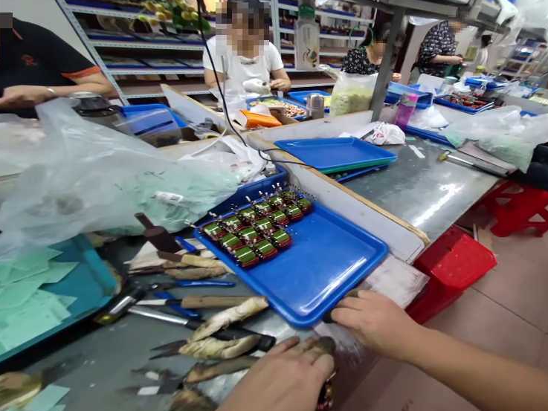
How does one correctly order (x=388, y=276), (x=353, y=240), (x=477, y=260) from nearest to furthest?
(x=388, y=276) < (x=353, y=240) < (x=477, y=260)

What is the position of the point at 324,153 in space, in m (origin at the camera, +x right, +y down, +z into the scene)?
(0.172, -0.244, 0.804)

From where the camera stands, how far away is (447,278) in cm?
65.7

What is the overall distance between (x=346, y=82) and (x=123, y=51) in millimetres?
1970

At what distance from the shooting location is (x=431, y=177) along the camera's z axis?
0.670m

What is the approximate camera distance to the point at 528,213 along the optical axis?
1.125 meters

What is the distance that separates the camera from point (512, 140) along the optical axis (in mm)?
675

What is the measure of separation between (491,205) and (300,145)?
61.68 inches

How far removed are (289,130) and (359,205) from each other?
0.433 metres

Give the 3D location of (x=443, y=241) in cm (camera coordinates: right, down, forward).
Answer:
(63.9, 19.2, 77.3)

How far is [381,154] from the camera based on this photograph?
0.739 meters

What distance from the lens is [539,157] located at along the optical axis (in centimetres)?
100.5

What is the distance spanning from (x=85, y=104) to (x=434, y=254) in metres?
1.105

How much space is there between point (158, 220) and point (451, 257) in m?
0.858

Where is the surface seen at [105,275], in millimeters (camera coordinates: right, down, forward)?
(-233, 136, 467)

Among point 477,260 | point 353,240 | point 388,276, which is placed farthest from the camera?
point 477,260

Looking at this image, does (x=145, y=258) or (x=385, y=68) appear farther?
(x=385, y=68)

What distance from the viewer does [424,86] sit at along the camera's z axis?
1.144 meters

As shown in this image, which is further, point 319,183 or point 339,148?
point 339,148

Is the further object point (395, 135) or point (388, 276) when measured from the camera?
point (395, 135)

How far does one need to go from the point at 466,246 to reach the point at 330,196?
25.42 inches

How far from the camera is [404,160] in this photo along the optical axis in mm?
766

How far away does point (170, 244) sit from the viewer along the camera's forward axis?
1.760 ft
